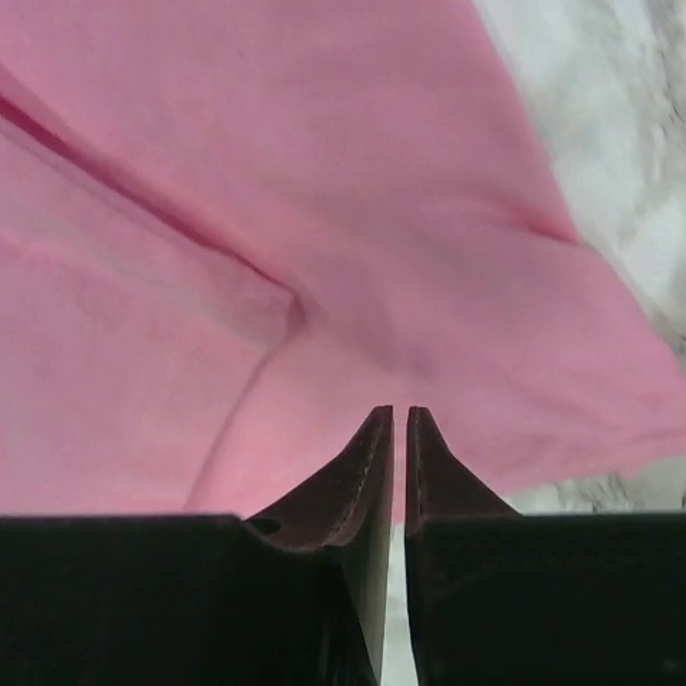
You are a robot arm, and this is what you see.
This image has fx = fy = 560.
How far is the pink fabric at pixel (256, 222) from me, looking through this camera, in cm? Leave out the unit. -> 14.5
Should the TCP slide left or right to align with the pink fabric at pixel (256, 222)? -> left
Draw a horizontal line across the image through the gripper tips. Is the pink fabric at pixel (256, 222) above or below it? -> above
